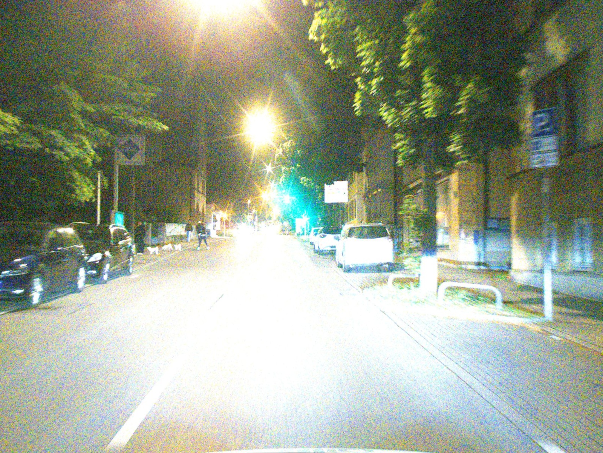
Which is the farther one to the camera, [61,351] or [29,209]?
[29,209]

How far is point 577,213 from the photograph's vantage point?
12.7 metres

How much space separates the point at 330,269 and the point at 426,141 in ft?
32.4

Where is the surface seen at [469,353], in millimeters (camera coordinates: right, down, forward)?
(2042, 1474, 7449)

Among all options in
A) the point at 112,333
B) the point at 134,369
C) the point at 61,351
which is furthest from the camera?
the point at 112,333

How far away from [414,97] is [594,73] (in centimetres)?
353

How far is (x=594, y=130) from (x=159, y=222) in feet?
123

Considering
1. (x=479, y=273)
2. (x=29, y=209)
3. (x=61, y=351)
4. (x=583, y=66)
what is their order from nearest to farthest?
(x=61, y=351), (x=583, y=66), (x=479, y=273), (x=29, y=209)

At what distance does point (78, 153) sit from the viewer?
17546 millimetres

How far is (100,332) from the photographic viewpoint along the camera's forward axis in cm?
872

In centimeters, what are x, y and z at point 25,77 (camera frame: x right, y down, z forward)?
(-1036, -532, 2268)

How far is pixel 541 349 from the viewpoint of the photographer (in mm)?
7610

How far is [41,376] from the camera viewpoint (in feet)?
20.2

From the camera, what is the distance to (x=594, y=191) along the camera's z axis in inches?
471

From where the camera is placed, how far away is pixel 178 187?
62260 mm

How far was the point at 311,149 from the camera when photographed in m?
38.5

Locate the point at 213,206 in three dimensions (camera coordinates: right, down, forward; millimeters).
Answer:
(-11411, -2523, 78914)

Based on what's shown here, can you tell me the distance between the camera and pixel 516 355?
7302 mm

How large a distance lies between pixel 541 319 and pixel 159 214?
43691 mm

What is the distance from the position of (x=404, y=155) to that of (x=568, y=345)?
6246mm

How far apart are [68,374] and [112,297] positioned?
22.4 ft

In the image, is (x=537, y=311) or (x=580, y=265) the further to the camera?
(x=580, y=265)

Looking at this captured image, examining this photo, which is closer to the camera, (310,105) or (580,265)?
(580,265)
